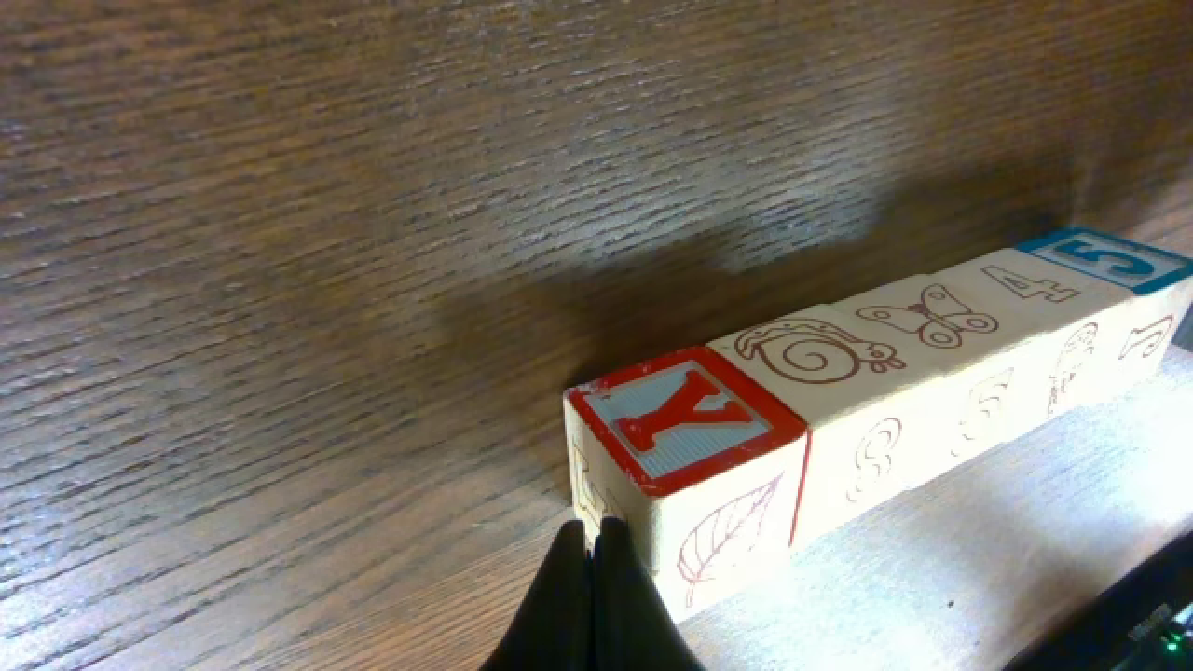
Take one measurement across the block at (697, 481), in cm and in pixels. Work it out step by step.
Real size ≈ 4.1 cm
Endpoints: (640, 365), (748, 582)
Size in pixels = √((748 - 640)² + (582 - 365)²) = 242 px
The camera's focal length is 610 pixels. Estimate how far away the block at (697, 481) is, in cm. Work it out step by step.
Distance = focal length · real size / size in pixels = 610 · 4.1 / 242 = 10.3 cm
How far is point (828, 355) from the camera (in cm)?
11.2
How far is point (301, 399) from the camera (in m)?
0.086
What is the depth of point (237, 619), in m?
0.098
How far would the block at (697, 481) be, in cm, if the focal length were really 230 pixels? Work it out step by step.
Distance = focal length · real size / size in pixels = 230 · 4.1 / 242 = 3.9 cm
